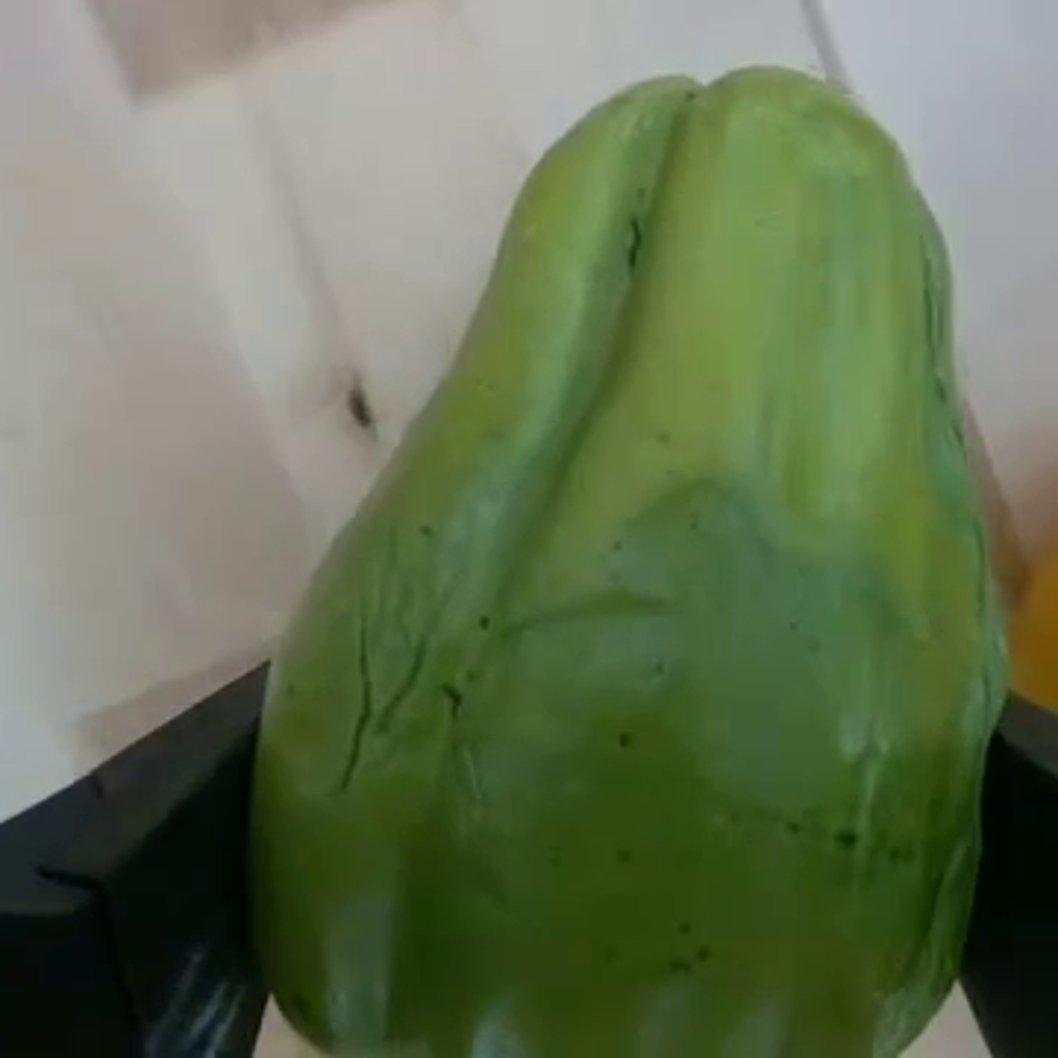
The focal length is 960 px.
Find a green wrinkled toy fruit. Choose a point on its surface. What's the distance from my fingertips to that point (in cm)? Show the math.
Where the fingertips would meet: at (599, 697), depth ≈ 10.9 cm
Green wrinkled toy fruit: at (636, 692), depth ≈ 6.8 cm
Forward = object depth - fingertip depth = 6.8 - 10.9 = -4.1 cm
Right of the fingertips ≈ -0.1 cm
Down from the fingertips ≈ -0.7 cm
Distance = sqrt(forward^2 + right^2 + down^2) = sqrt((-4.1)^2 + (-0.1)^2 + (-0.7)^2) = 4.2 cm
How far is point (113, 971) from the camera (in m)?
0.061
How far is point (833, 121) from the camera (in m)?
0.083
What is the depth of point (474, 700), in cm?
6.9
